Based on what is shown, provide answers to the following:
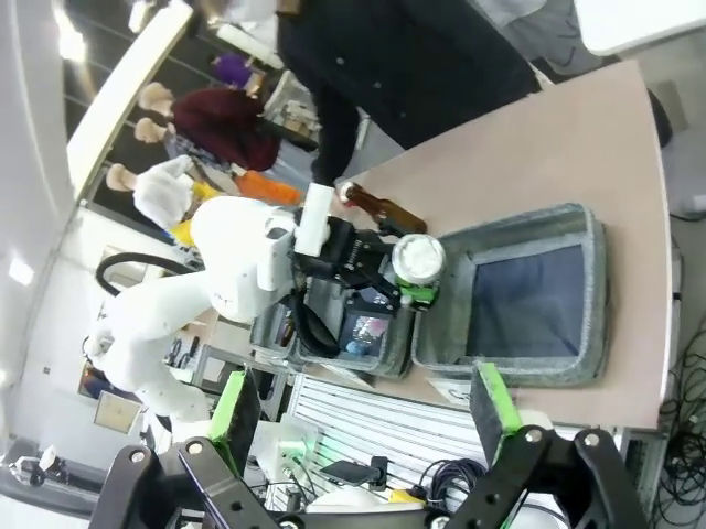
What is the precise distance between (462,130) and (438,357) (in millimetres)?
514

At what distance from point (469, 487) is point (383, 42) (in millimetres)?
939

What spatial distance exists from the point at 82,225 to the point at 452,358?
6677 mm

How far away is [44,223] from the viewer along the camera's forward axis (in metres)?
3.837

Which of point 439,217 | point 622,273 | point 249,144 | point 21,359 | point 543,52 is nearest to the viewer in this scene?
point 622,273

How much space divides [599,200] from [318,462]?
0.961 metres

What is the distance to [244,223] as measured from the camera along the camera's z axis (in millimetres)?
506

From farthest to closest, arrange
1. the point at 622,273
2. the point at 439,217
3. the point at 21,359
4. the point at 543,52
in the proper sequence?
the point at 21,359 → the point at 543,52 → the point at 439,217 → the point at 622,273

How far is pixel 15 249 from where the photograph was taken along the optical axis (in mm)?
2988

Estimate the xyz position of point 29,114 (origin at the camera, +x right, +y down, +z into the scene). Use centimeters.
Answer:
(-250.1, -121.6, 216.1)

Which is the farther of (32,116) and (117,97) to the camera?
(117,97)

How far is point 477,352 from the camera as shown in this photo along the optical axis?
1.981 ft

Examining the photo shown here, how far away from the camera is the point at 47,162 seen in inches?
124.10

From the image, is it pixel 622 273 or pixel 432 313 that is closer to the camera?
pixel 622 273

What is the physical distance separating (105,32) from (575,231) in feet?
21.505

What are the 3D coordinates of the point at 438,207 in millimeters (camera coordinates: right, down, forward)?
(177, -134, 816)

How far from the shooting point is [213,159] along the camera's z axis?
247.5cm

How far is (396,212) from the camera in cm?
79.1

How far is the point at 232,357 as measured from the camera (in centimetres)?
258.0

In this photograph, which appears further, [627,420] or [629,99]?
[629,99]

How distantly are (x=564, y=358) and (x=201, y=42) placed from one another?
7514 millimetres

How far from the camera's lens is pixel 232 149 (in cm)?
221.7

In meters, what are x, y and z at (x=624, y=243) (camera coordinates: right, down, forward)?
(0.369, -0.039, 0.456)
